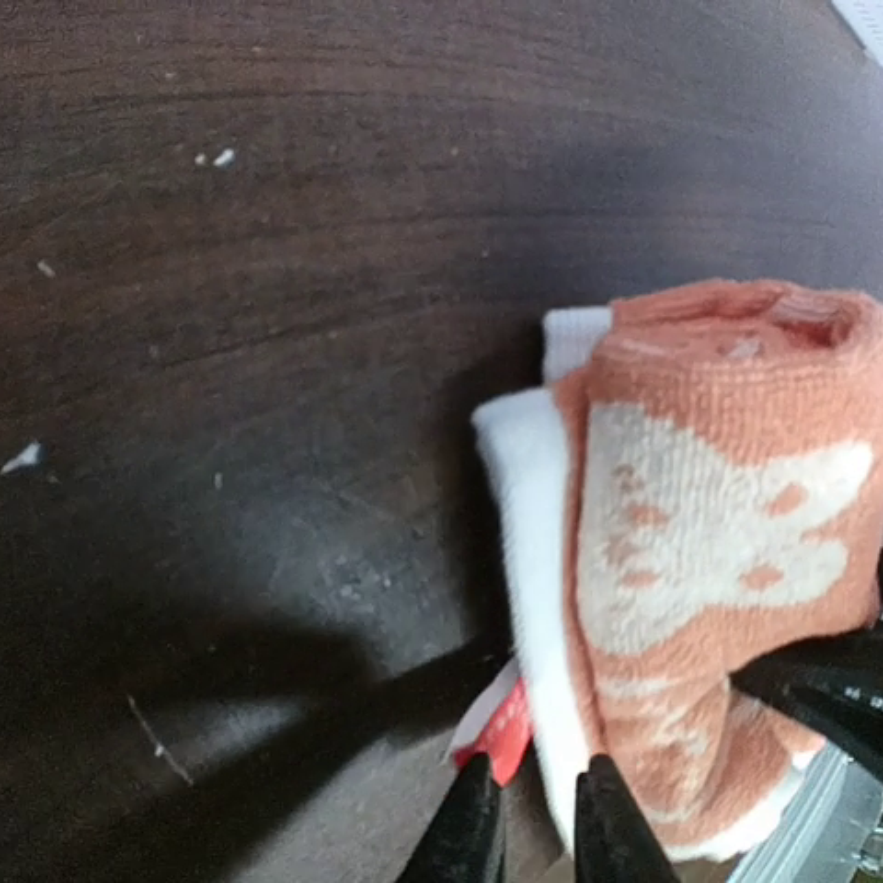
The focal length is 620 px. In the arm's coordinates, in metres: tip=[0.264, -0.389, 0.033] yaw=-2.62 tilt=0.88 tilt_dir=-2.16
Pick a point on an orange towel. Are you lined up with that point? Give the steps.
Orange towel: at (712, 455)
Spot straight below the gripper: (440, 727)
Gap right in the picture: about 0.024 m
Gap up in the picture: about 0.053 m
Picture right, in the arm's axes = (cos(yaw), sin(yaw)) = (cos(-2.62), sin(-2.62)) = (-0.867, -0.498)
Picture up, in the arm's axes = (-sin(yaw), cos(yaw)) = (0.498, -0.867)
Move = gap right * picture right + gap up * picture up = 0.024 * (-0.867, -0.498) + 0.053 * (0.498, -0.867) = (0.006, -0.058) m
New position = tip + move = (0.264, -0.389) + (0.006, -0.058) = (0.270, -0.447) m
Length of the move = sqrt(0.006^2 + (-0.058)^2) = 0.058 m
Lined up (within 0.02 m)? 0.058 >= 0.02, so no
